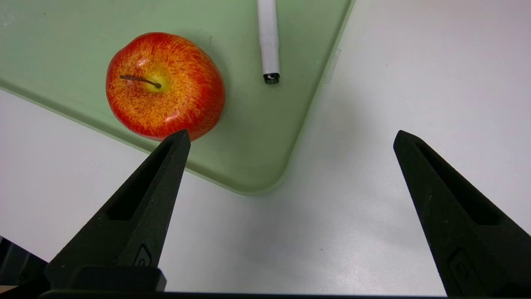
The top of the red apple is 7.4 cm above the table.
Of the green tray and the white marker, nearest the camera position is the white marker.
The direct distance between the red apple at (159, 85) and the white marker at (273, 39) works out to 9.7 cm.
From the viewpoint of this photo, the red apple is 17.9 cm away.
